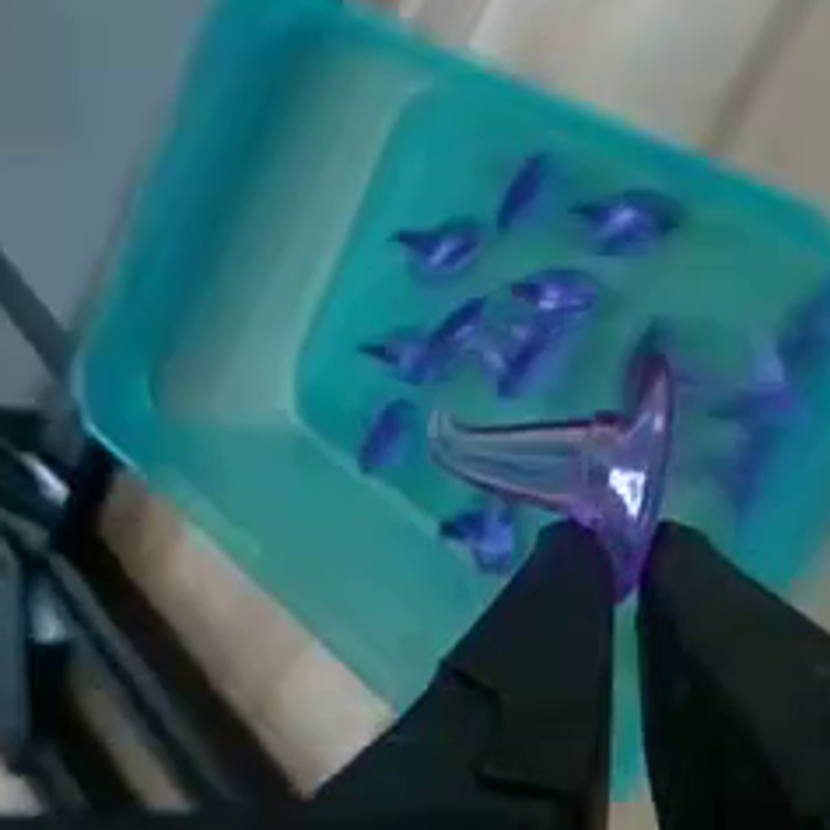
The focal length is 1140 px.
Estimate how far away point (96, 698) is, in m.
0.382
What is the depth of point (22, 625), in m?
0.388
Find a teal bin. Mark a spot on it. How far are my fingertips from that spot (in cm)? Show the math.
Where the fingertips would meet: pixel (627, 577), depth ≈ 11.0 cm
Teal bin: pixel (351, 138), depth ≈ 33.8 cm
Ahead = object depth - fingertip depth = 33.8 - 11.0 = 22.8 cm
Right of the fingertips ≈ -6.1 cm
Down from the fingertips ≈ -9.1 cm
Straight-line distance = sqrt(ahead^2 + right^2 + down^2) = sqrt(22.8^2 + (-6.1)^2 + (-9.1)^2) = 25.3 cm
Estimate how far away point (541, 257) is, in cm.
29.9
